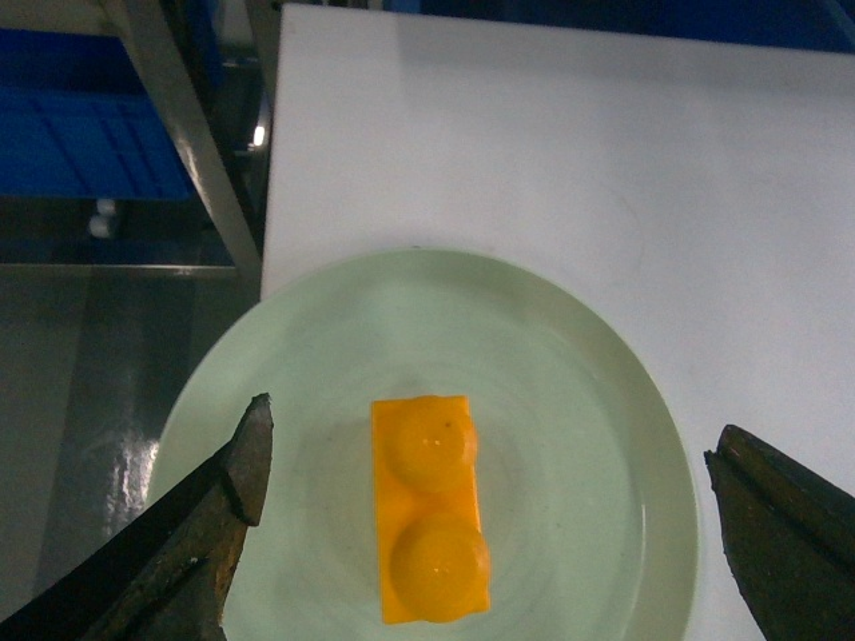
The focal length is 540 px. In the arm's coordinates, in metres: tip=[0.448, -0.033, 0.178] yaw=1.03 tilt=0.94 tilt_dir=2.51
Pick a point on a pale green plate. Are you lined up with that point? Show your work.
Pale green plate: pixel (585, 493)
Spot straight below the gripper: (457, 488)
Error right in the image ≈ 0.054 m
Error up in the image ≈ 0.003 m
Image right, in the arm's axes = (cos(yaw), sin(yaw)) = (cos(1.03), sin(1.03)) = (0.515, 0.857)
Image up, in the arm's axes = (-sin(yaw), cos(yaw)) = (-0.857, 0.515)
Move = error right × image right + error up × image up = 0.054 × (0.515, 0.857) + 0.003 × (-0.857, 0.515) = (0.025, 0.048) m
Goal = tip + move = (0.448, -0.033) + (0.025, 0.048) = (0.473, 0.015) m
Length of the move = √(0.025² + 0.048²) = 0.054 m
Lined up (within 0.02 m)? 0.054 ≥ 0.02, so no
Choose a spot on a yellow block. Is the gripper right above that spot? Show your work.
Yellow block: pixel (432, 546)
Spot straight below the gripper: (457, 488)
Error right in the image ≈ -0.007 m
Error up in the image ≈ -0.015 m
Image right, in the arm's axes = (cos(yaw), sin(yaw)) = (cos(1.03), sin(1.03)) = (0.515, 0.857)
Image up, in the arm's axes = (-sin(yaw), cos(yaw)) = (-0.857, 0.515)
Move = error right × image right + error up × image up = -0.007 × (0.515, 0.857) + (-0.015) × (-0.857, 0.515) = (0.009, -0.014) m
Goal = tip + move = (0.448, -0.033) + (0.009, -0.014) = (0.457, -0.047) m
Length of the move = √(0.009² + (-0.014)²) = 0.017 m
Lined up (within 0.02 m)? 0.017 < 0.02, so yes
